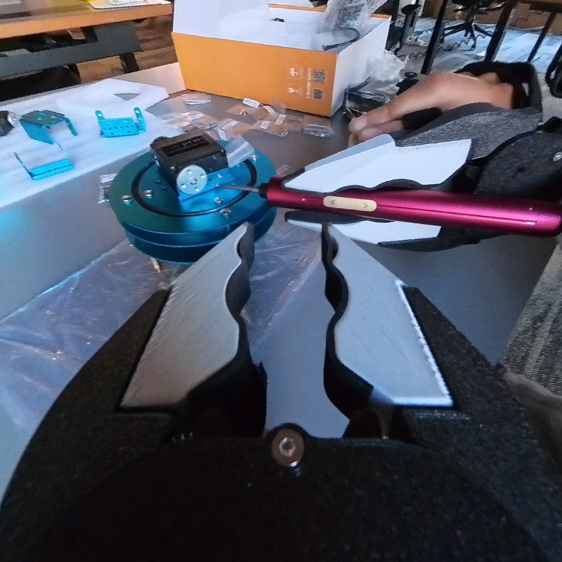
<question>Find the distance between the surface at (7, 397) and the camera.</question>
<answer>20 cm.</answer>
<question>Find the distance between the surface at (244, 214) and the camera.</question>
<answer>20 cm.</answer>
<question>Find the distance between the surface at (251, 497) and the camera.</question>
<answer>5 cm.</answer>
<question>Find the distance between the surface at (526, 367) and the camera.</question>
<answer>98 cm.</answer>
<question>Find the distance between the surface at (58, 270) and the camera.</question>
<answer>26 cm.</answer>
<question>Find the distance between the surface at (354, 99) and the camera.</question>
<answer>44 cm.</answer>
